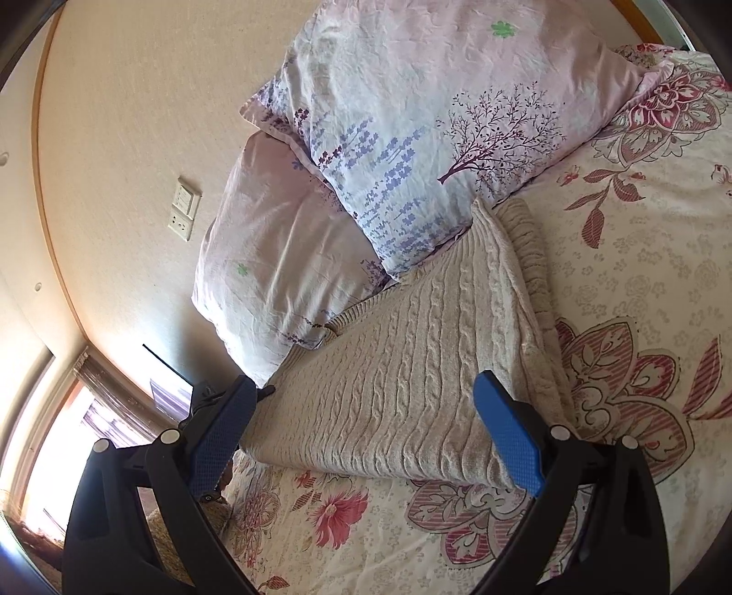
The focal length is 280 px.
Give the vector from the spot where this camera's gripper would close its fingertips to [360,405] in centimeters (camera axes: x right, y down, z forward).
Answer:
(-0.6, 4.9, 8.3)

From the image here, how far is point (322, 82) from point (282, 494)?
501 mm

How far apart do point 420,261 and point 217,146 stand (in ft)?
1.55

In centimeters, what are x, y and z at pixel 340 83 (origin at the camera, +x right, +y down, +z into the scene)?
(-3.1, -26.0, 27.1)

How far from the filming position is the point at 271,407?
1.308 feet

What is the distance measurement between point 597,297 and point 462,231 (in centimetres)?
19.8

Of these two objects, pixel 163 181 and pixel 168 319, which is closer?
pixel 163 181

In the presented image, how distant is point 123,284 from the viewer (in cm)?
91.8

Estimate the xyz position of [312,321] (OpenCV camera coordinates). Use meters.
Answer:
(-0.089, 0.042, 0.469)

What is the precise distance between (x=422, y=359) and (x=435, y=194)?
0.563 feet

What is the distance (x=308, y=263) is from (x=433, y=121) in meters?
0.27

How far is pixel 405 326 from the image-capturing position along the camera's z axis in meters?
0.23

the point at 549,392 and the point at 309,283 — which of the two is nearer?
the point at 549,392

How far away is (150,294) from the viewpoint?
2.919 ft

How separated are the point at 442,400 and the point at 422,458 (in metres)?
0.04

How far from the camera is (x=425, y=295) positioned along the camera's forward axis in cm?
23.1

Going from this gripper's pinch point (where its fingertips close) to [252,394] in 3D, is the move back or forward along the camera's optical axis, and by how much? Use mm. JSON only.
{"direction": "back", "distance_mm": 25}

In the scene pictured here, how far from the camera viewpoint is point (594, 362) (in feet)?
0.31

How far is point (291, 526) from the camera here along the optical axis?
19.2 centimetres

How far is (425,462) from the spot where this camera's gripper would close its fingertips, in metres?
0.05

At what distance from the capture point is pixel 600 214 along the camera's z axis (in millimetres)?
133

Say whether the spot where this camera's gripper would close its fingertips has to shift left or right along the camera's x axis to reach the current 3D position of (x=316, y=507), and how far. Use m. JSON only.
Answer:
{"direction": "left", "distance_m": 0.044}

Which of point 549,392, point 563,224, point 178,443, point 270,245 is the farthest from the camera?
point 270,245

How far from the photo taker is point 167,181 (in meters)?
0.54

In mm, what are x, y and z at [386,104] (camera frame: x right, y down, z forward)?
(22, -204, 249)

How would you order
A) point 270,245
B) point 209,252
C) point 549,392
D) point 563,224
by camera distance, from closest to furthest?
point 549,392, point 563,224, point 270,245, point 209,252

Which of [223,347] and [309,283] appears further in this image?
[223,347]
